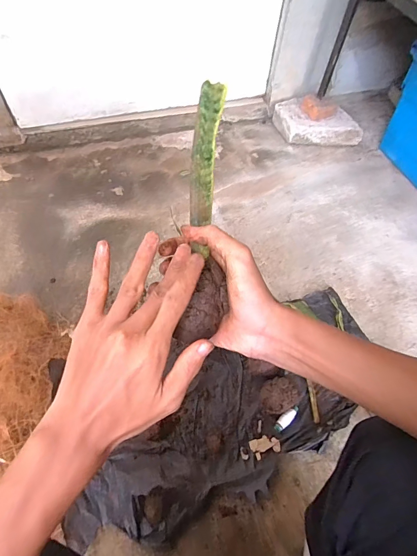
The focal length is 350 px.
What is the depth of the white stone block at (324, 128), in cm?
111.9
